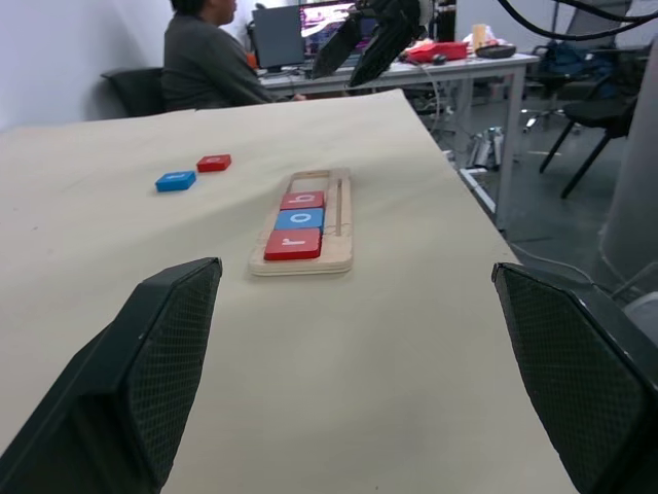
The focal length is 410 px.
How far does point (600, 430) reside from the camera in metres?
0.063

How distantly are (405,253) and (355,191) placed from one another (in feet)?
0.354

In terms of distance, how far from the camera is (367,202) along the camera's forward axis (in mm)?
312

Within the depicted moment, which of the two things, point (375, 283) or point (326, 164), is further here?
point (326, 164)

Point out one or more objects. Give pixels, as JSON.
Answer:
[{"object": "person", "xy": [211, 62]}]

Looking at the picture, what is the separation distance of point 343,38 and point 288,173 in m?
0.132

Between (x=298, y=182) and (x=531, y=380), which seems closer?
(x=531, y=380)

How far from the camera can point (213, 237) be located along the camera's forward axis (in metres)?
0.281

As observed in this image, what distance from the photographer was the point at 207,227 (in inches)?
11.67

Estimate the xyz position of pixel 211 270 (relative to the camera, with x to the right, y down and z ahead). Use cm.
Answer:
(-2.8, 0.5, 9.7)

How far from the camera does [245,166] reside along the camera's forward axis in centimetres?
43.0

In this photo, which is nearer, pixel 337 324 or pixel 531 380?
pixel 531 380

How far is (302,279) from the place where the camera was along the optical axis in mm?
223

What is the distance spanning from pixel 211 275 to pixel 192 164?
0.403 metres

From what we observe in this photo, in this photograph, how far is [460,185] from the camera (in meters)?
0.327

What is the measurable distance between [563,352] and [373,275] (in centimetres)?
15.1

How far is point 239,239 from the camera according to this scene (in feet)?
0.899

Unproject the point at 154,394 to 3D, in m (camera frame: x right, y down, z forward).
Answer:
(-0.028, 0.023, 0.065)
